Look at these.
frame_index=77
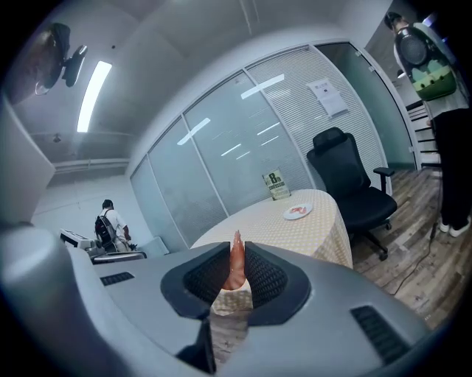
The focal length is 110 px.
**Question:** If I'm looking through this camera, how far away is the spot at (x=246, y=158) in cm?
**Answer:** around 125 cm

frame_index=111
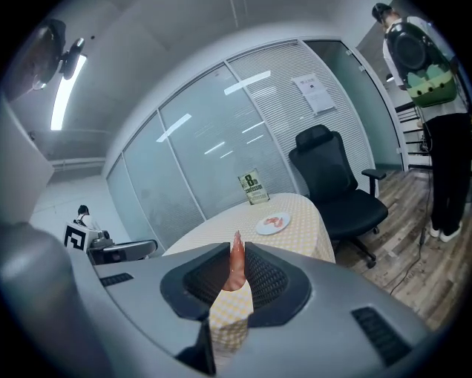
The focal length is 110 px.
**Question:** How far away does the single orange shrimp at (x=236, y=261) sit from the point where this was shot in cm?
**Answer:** around 10 cm

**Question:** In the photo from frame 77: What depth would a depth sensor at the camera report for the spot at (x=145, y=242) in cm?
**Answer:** around 194 cm

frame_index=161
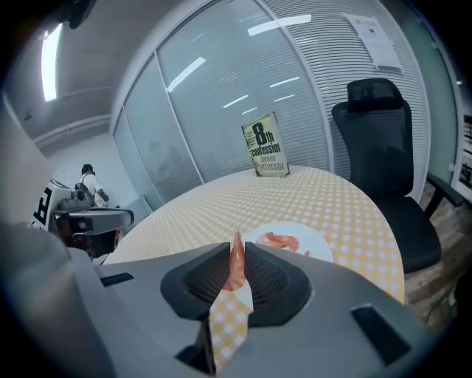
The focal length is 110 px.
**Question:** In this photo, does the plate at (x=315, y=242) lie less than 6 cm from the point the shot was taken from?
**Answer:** no

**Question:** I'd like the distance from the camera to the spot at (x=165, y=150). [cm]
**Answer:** around 109 cm

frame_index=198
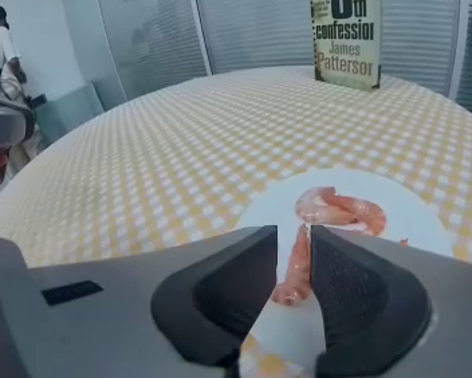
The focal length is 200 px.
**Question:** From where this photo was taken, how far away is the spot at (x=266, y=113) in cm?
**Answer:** around 33 cm

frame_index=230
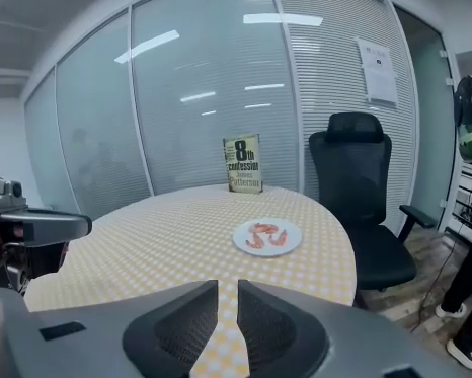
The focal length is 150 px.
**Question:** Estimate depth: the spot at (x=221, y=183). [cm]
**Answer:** around 99 cm

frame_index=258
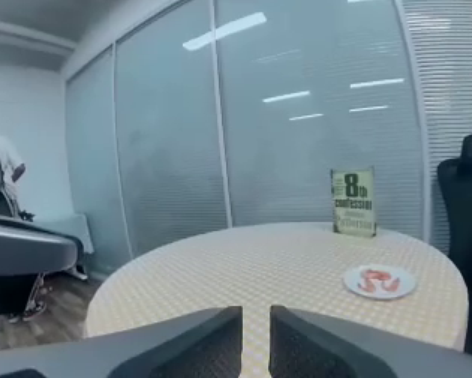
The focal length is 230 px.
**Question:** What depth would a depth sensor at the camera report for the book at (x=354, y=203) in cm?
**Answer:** around 75 cm

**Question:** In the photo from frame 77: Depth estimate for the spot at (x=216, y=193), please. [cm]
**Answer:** around 143 cm

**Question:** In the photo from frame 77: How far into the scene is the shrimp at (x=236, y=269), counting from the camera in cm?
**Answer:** around 10 cm

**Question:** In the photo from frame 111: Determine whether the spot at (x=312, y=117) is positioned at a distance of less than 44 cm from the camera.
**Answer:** no

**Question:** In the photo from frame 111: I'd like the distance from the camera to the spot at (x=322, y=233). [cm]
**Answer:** around 29 cm

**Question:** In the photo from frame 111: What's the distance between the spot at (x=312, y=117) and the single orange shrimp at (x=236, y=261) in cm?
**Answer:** around 136 cm

